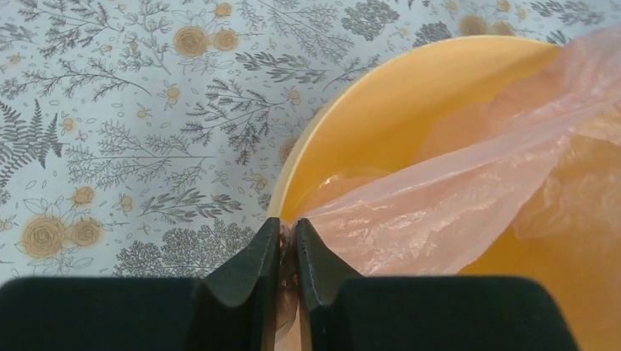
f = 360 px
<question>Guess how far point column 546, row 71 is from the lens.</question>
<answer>roughly 0.197 m</answer>
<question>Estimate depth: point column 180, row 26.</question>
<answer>roughly 0.415 m</answer>
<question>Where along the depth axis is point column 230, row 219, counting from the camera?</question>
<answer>roughly 0.389 m</answer>
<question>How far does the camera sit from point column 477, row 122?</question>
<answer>roughly 0.203 m</answer>
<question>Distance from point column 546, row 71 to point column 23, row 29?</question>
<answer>roughly 0.500 m</answer>
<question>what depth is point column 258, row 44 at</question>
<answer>roughly 0.426 m</answer>
